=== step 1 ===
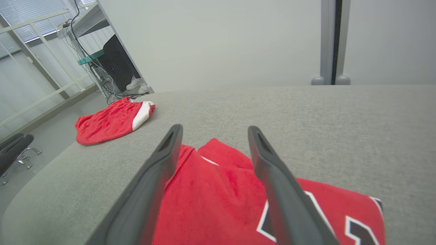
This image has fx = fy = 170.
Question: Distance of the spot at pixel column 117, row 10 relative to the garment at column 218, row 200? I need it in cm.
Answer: about 102.4 cm

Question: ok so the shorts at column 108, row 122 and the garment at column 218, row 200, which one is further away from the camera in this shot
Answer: the shorts

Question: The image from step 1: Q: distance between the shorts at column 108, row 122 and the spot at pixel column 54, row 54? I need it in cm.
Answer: about 287.2 cm

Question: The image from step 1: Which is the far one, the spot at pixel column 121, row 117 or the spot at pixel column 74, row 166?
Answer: the spot at pixel column 121, row 117

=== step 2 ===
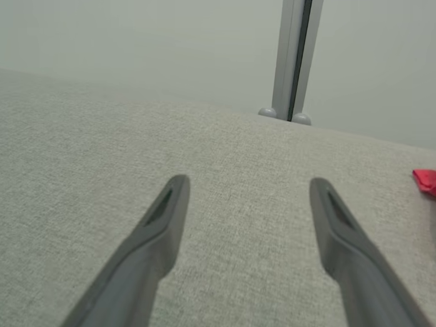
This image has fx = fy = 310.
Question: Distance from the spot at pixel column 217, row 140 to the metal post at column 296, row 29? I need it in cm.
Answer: about 35.7 cm

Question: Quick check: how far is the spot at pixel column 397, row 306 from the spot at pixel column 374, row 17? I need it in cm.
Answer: about 52.5 cm

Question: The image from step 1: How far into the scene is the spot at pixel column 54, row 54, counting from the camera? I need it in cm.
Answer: about 225.2 cm

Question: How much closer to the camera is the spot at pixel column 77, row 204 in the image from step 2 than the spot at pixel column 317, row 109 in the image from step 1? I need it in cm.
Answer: 4.8 cm

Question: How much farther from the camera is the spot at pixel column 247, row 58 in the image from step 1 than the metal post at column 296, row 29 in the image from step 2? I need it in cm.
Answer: 10.3 cm

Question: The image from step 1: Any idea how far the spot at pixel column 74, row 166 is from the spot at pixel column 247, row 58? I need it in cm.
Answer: about 60.5 cm

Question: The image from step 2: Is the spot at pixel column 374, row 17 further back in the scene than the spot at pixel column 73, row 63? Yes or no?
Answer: no

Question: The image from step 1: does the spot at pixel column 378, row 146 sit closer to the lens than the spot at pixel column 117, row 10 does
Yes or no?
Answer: yes

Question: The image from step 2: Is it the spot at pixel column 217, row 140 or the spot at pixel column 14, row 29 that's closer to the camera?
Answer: the spot at pixel column 217, row 140

